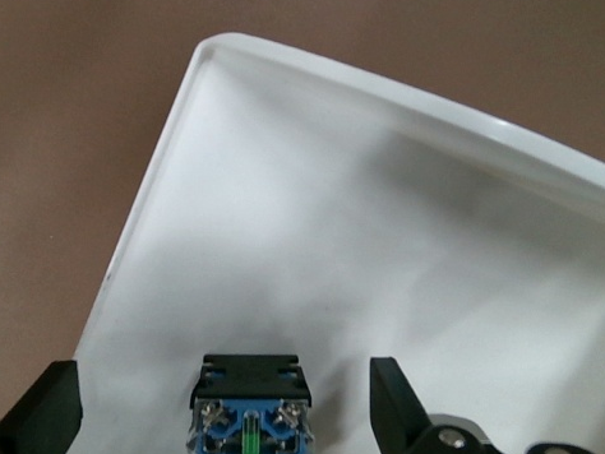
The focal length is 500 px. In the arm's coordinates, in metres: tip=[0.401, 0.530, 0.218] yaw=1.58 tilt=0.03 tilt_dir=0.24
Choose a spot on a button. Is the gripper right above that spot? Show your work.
Button: pixel (250, 421)
Spot straight below the gripper: (224, 366)
Gap right in the image ~ 0.008 m
Gap up in the image ~ -0.002 m
Image right, in the arm's axes = (cos(yaw), sin(yaw)) = (cos(1.58), sin(1.58)) = (-0.009, 1.000)
Image up, in the arm's axes = (-sin(yaw), cos(yaw)) = (-1.000, -0.009)
Move = gap right * image right + gap up * image up = 0.008 * (-0.009, 1.000) + (-0.002) * (-1.000, -0.009) = (0.002, 0.008) m
New position = tip + move = (0.401, 0.530) + (0.002, 0.008) = (0.403, 0.538) m
Distance to move = sqrt(0.002**2 + 0.008**2) = 0.008 m
Lined up (within 0.02 m)? 0.008 < 0.02, so yes
